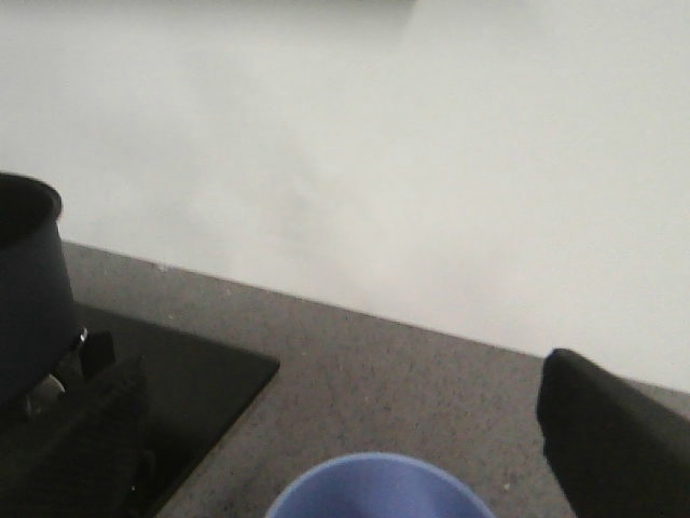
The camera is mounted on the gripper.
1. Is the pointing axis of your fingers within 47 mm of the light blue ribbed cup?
No
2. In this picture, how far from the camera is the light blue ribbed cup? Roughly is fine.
Approximately 222 mm.
